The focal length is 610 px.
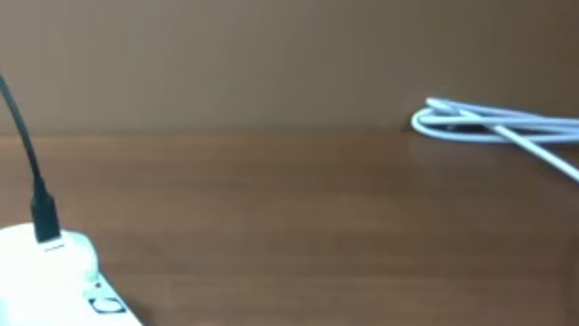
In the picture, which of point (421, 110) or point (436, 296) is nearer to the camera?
point (436, 296)

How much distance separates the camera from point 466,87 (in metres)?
0.70

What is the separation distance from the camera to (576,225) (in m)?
0.54

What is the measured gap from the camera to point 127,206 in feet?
1.61

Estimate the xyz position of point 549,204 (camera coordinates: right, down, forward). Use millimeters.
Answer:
(215, 35, 573)

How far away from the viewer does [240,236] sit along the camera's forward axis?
1.545 feet

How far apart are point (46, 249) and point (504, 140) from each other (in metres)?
0.51

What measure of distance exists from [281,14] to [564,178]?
0.30 meters

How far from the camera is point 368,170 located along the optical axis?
1.953 ft

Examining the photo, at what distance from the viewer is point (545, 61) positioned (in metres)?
0.70

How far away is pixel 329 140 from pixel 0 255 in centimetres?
39.1

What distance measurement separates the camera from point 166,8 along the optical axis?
57.9cm

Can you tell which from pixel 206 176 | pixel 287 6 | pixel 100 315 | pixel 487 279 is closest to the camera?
pixel 100 315

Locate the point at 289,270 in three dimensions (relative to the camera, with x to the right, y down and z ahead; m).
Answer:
(-0.002, 0.076, 0.441)

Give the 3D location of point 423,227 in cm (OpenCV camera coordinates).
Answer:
(10.2, 5.0, 51.3)

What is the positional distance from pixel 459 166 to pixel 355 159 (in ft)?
0.32

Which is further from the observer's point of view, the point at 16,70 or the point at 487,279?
the point at 16,70

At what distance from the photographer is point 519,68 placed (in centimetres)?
70.0

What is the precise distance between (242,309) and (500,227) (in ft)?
0.78

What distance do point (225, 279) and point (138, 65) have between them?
27.3 centimetres

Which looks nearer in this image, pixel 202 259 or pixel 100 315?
pixel 100 315

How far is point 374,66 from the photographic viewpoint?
660mm

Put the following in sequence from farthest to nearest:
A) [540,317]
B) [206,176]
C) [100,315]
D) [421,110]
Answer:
[421,110], [206,176], [540,317], [100,315]
